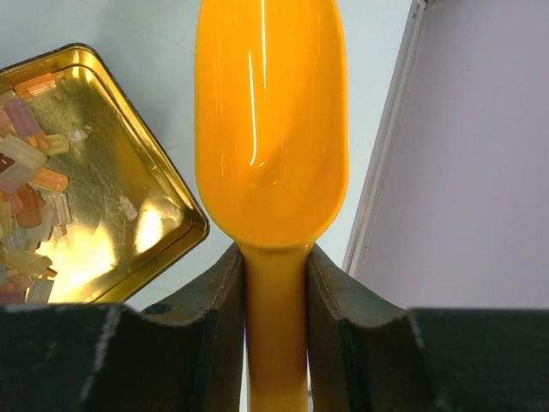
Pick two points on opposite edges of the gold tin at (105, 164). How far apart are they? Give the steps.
Actual size ≈ 18.7 cm
Endpoints: (77, 43), (135, 291)
Size in pixels = sqrt((135 - 77)^2 + (291 - 43)^2) = 255 px
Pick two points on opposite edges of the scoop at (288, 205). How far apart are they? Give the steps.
Actual size ≈ 4.7 cm
Endpoints: (204, 205), (340, 205)
Size in pixels = 340 - 204 = 136 px
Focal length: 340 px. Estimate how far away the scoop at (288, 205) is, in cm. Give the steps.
Depth = focal length * actual size / size in pixels = 340 * 4.7 / 136 = 11.8 cm
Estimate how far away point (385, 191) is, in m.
0.514
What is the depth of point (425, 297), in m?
0.413
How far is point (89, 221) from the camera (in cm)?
28.0
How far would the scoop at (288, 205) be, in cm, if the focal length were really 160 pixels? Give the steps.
Depth = focal length * actual size / size in pixels = 160 * 4.7 / 136 = 5.5 cm
